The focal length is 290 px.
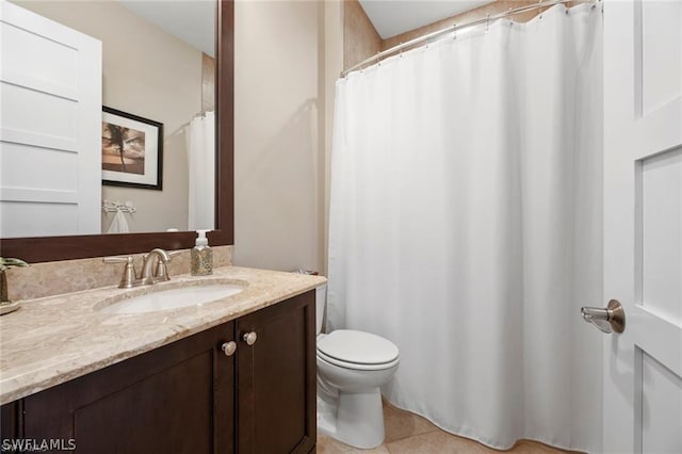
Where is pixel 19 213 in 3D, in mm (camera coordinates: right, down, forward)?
(-891, -37, 806)

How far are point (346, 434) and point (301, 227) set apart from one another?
43.8 inches

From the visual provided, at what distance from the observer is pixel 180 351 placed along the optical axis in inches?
24.9

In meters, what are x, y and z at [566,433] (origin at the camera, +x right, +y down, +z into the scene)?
(1.01, 0.93, 1.30)

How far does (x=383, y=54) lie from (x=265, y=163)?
2.94 feet

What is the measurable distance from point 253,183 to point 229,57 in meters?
0.59

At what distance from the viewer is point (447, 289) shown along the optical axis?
57.6 inches

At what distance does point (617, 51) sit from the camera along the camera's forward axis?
0.60 metres

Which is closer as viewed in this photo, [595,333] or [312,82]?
[595,333]

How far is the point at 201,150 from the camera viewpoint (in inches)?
50.0

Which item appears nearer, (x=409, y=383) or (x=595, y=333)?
(x=595, y=333)

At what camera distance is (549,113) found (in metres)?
1.27

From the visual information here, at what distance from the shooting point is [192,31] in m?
1.22

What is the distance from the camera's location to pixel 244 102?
145 centimetres

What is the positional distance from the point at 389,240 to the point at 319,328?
2.15 ft

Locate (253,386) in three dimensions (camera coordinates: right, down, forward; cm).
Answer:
(-25, 45, 81)

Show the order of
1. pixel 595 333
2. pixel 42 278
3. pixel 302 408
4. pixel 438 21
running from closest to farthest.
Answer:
pixel 42 278
pixel 302 408
pixel 595 333
pixel 438 21

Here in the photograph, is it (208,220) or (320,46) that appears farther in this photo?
(320,46)

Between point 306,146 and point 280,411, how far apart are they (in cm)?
145

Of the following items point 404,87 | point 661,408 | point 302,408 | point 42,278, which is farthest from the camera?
point 404,87

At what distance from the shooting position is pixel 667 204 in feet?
1.61

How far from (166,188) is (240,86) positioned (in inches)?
24.9

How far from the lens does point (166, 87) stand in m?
1.15
